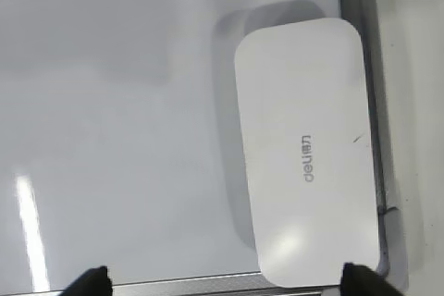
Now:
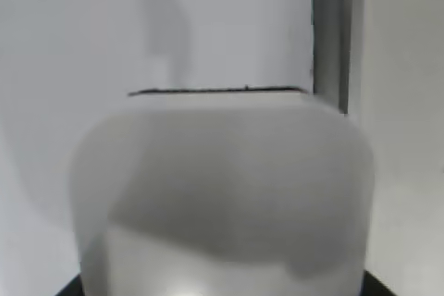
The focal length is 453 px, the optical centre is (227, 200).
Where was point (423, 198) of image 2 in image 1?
out of view
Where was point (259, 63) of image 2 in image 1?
out of view
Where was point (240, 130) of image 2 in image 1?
out of view
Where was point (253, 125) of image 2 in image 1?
out of view
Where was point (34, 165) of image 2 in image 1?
[127, 23]
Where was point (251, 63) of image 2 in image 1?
out of view
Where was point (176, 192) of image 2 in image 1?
out of view
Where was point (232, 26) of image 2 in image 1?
out of view
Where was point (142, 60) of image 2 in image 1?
out of view
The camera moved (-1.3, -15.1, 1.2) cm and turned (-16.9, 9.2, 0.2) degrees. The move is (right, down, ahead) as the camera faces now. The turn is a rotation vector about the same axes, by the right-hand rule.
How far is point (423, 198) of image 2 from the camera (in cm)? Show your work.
Same point in image 1: out of view, so can't triangulate
Estimated depth ≈ 20.8 cm
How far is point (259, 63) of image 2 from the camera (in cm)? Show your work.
Same point in image 1: out of view, so can't triangulate
Estimated depth ≈ 17.2 cm
